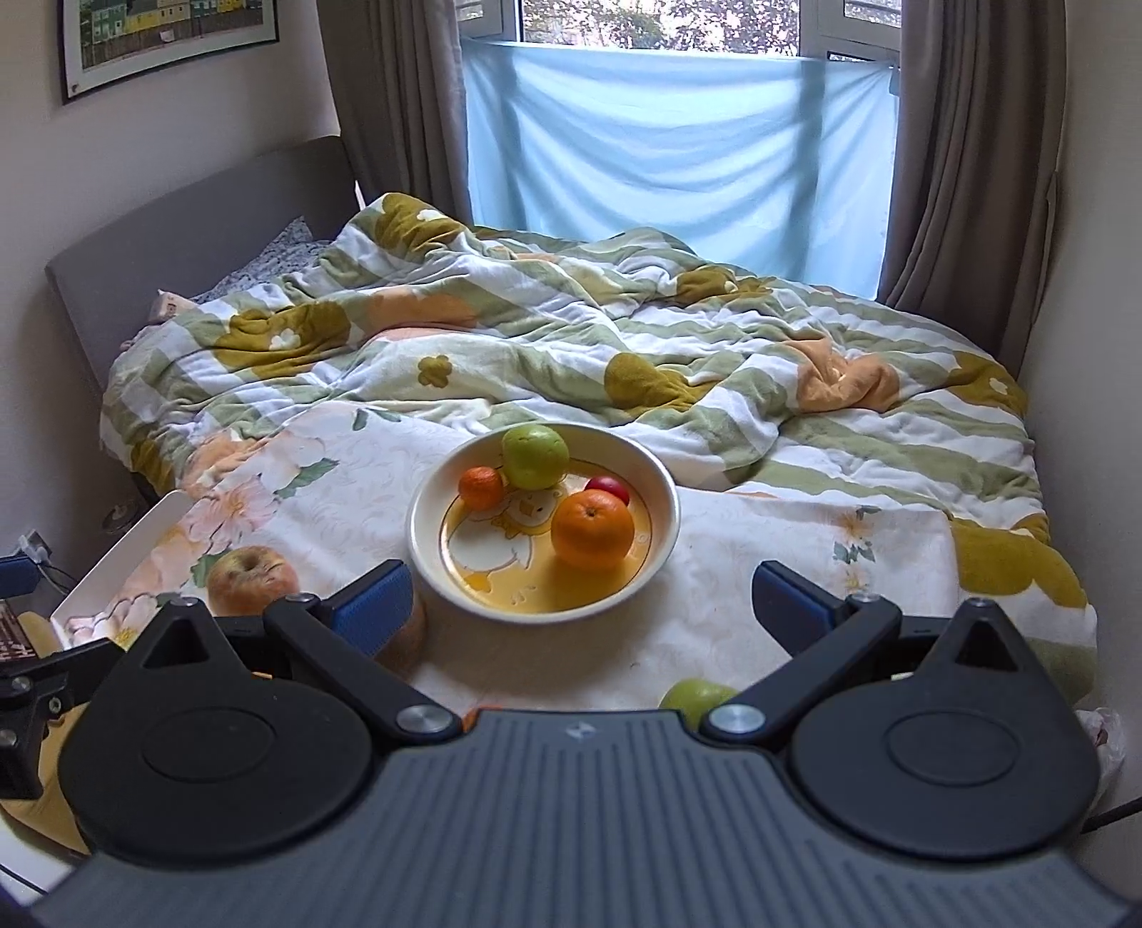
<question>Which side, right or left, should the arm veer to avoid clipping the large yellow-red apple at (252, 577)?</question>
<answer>right</answer>
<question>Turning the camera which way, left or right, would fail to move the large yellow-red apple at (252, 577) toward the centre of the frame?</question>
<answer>right</answer>
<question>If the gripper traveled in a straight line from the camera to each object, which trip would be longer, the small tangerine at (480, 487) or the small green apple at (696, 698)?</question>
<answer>the small tangerine</answer>
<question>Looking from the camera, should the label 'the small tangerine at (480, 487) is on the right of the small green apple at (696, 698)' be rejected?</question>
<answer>yes</answer>
